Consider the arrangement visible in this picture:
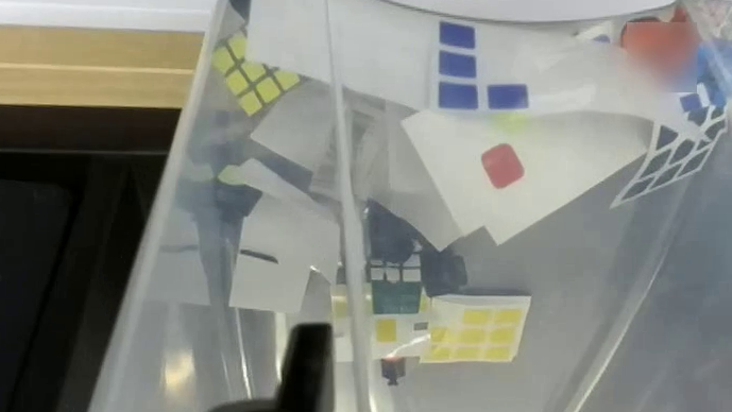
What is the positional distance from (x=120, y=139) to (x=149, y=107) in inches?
1.04

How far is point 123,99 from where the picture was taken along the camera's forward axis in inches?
16.15

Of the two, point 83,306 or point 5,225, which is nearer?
point 83,306

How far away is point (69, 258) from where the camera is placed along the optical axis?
13.67 inches

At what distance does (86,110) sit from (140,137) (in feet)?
0.120

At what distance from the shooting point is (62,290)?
1.099 feet

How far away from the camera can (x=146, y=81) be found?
0.405 m

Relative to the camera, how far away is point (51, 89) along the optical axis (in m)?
0.408

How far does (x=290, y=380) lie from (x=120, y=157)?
0.283 metres

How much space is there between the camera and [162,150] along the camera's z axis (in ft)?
1.283

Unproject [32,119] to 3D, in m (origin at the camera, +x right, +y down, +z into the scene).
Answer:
(-0.167, -0.043, 0.405)

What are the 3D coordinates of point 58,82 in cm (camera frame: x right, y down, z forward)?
(-15.3, -6.1, 40.6)

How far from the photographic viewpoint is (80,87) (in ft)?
1.336

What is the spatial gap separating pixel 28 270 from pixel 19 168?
0.061m

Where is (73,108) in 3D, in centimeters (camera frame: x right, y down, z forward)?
(-14.9, -4.9, 41.1)

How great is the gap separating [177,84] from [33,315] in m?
0.137

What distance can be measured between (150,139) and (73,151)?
36 mm

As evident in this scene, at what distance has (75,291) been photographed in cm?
33.3

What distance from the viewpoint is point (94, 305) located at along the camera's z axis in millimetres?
333
